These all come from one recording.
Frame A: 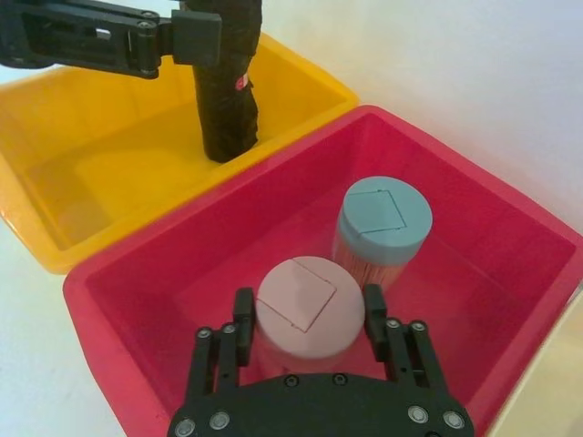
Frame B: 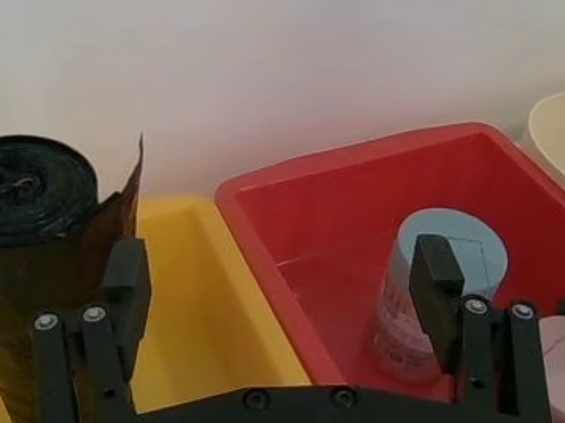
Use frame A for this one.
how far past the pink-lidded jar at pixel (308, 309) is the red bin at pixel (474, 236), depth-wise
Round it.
Compared with the pink-lidded jar at pixel (308, 309), the red bin at pixel (474, 236) is farther from the lens by 0.11 m.
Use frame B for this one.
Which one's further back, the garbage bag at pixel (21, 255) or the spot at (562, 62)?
Ranking the garbage bag at pixel (21, 255) and the spot at (562, 62) by depth, the farther comes out as the spot at (562, 62).
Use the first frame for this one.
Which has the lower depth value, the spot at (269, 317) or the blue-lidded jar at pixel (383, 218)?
Measured from the camera, the closer of the spot at (269, 317) and the blue-lidded jar at pixel (383, 218) is the spot at (269, 317).
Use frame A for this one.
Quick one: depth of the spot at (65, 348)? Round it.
As far as I can tell, the spot at (65, 348) is 0.23 m from the camera.
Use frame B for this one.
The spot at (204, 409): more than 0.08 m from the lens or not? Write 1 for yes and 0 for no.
1
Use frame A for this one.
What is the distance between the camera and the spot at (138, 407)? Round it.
The image puts the spot at (138, 407) at a depth of 0.15 m.
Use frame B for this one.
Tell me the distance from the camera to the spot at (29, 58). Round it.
As far as I can tell, the spot at (29, 58) is 0.27 m from the camera.
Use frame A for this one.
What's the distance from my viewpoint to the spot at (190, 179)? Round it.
The spot at (190, 179) is at a depth of 0.32 m.
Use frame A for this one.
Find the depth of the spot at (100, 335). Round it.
The spot at (100, 335) is at a depth of 0.17 m.
